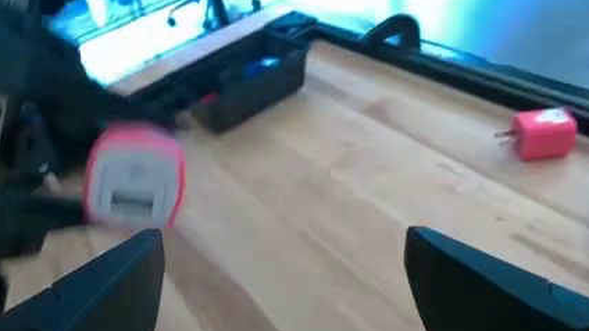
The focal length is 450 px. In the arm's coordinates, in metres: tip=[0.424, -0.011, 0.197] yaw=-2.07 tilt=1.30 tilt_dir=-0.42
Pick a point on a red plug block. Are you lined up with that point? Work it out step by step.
Red plug block: pixel (542, 132)
Going straight down, the gripper lands: below the image
Error right in the image ≈ 0.185 m
Error up in the image ≈ 0.237 m
Image right, in the arm's axes = (cos(yaw), sin(yaw)) = (cos(-2.07), sin(-2.07)) = (-0.479, -0.878)
Image up, in the arm's axes = (-sin(yaw), cos(yaw)) = (0.878, -0.479)
Move = error right × image right + error up × image up = 0.185 × (-0.479, -0.878) + 0.237 × (0.878, -0.479) = (0.119, -0.276) m
Goal = tip + move = (0.424, -0.011) + (0.119, -0.276) = (0.543, -0.287) m
Distance to move = √(0.119² + (-0.276)²) = 0.301 m
Lined up (within 0.02 m)? 0.301 ≥ 0.02, so no
